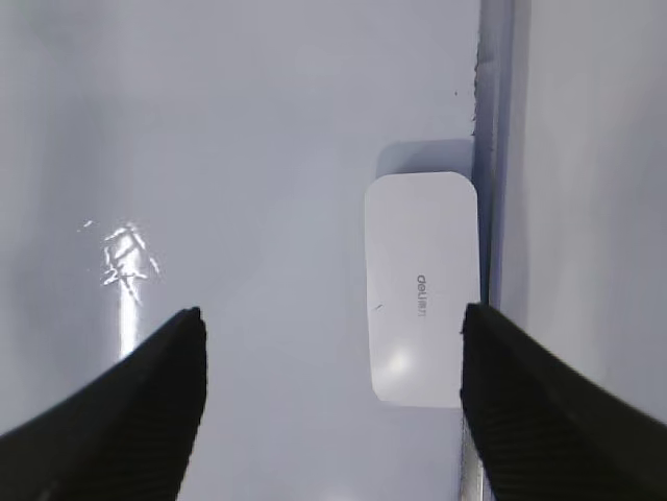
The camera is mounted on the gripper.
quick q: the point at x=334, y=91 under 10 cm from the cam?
no
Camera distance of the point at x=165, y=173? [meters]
0.335 m
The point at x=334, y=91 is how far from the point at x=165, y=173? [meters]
0.122 m
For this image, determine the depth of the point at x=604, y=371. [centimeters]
30.3 cm
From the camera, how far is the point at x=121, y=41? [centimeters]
33.2 cm
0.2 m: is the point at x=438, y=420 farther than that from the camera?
yes
